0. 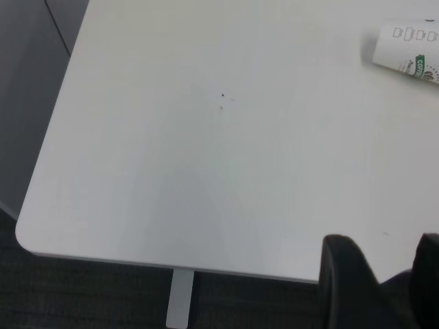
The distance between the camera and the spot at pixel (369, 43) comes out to 603mm.
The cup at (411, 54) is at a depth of 527mm.
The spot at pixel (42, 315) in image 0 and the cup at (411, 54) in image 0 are 1211mm apart.
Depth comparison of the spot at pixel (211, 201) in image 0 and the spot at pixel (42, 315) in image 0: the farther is the spot at pixel (42, 315) in image 0.
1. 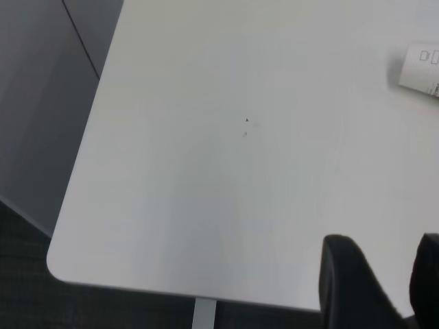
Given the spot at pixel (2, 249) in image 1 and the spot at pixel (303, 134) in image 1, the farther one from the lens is the spot at pixel (2, 249) in image 1.
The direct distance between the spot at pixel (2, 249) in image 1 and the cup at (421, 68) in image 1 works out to 1379mm.
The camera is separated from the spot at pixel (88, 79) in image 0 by 566mm.
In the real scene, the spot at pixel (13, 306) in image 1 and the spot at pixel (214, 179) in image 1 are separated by 1114mm, point to point.
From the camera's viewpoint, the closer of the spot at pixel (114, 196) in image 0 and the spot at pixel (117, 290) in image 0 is the spot at pixel (114, 196) in image 0.
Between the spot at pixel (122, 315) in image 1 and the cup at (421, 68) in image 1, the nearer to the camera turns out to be the cup at (421, 68) in image 1.
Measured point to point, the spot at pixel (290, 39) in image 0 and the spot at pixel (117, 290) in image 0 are 981mm apart.
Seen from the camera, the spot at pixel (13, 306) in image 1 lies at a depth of 1324mm.
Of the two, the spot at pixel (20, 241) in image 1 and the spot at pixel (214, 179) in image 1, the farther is the spot at pixel (20, 241) in image 1.
